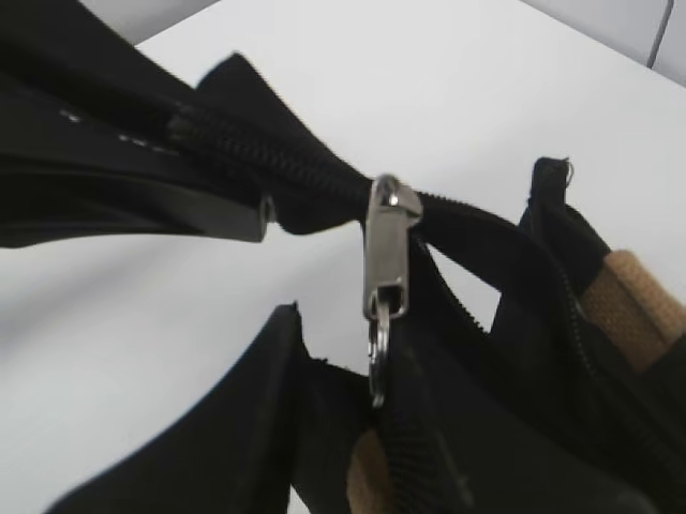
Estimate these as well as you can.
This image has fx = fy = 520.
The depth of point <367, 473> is 10.0 cm.
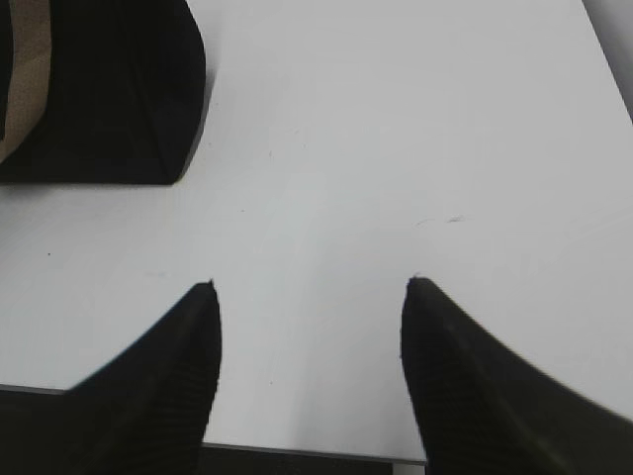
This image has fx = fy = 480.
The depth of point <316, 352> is 34.2 cm.
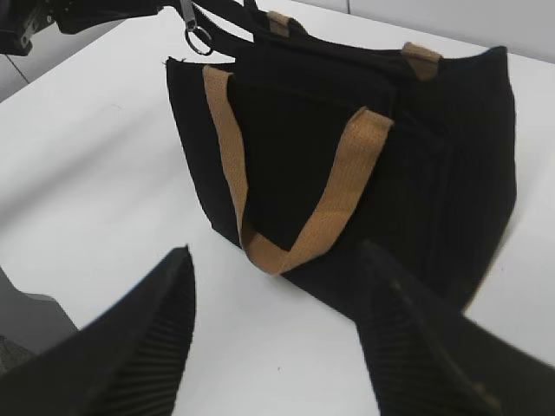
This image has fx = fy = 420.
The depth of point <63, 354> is 7.0 cm.
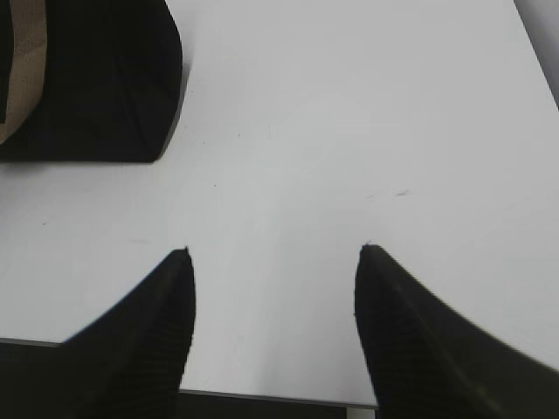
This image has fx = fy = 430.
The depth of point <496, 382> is 6.2 cm.
